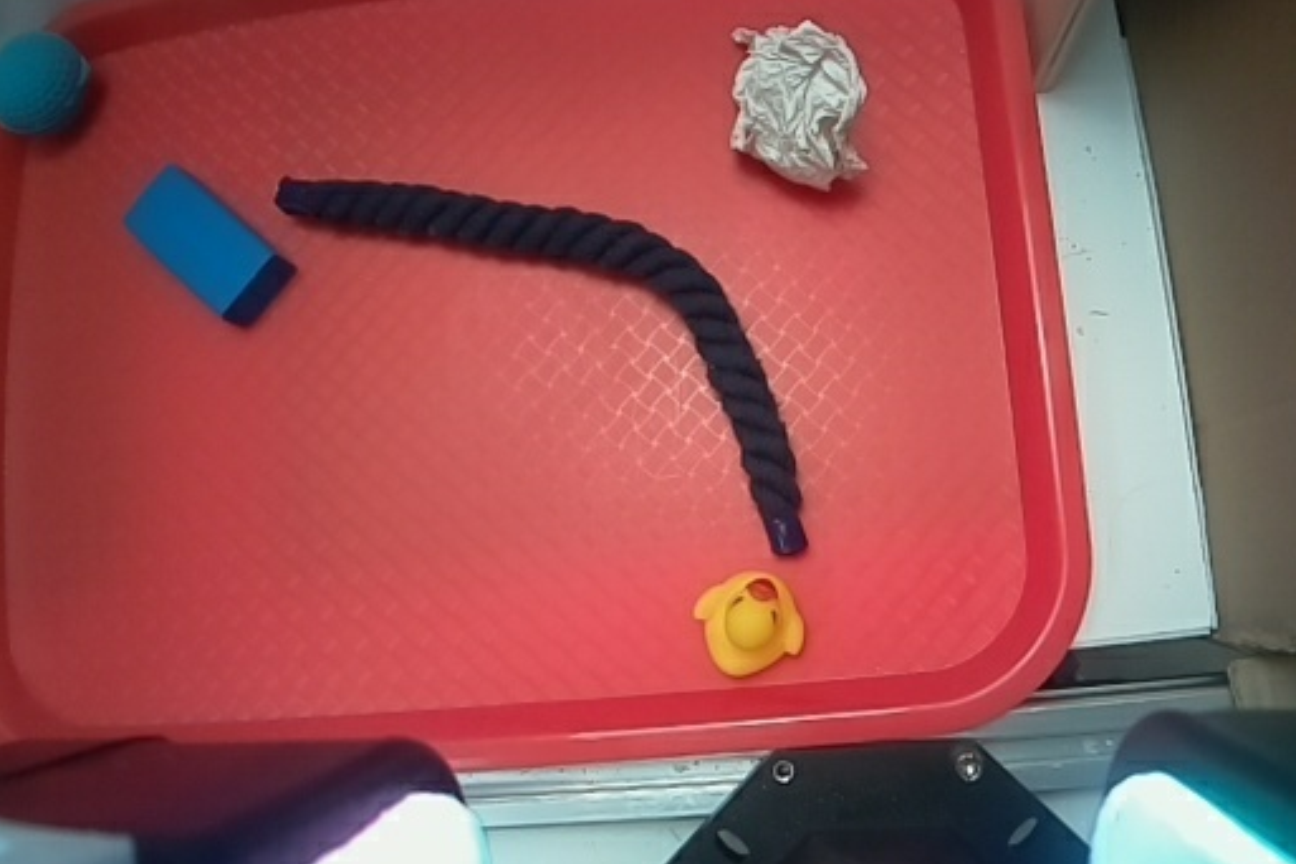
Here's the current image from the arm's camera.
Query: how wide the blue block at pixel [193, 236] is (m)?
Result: 0.032 m
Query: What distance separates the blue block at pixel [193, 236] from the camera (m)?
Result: 0.301 m
